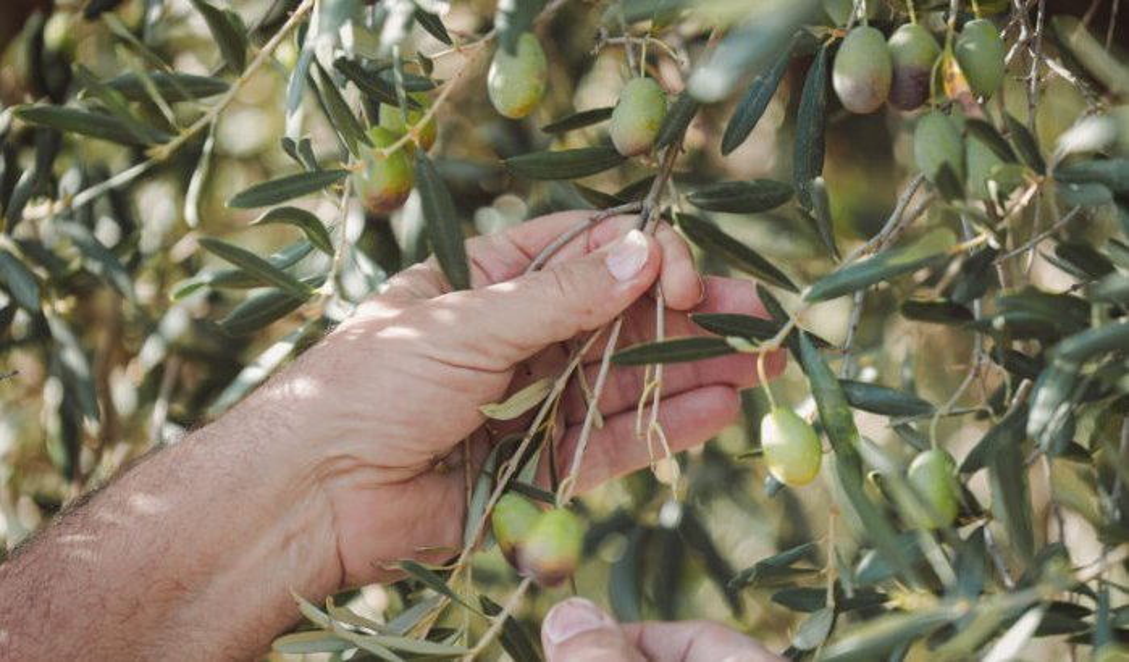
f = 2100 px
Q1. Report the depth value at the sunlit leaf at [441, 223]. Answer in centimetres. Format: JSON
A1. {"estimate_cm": 63.5}

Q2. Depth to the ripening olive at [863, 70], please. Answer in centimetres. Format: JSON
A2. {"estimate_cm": 58.9}

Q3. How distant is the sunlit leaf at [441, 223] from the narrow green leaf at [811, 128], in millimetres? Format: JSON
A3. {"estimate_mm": 117}

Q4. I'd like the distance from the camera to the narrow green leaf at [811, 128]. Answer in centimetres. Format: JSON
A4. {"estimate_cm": 64.2}

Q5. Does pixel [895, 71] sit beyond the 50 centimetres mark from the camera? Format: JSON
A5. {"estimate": true}

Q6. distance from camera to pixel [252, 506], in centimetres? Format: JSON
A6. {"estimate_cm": 70.0}

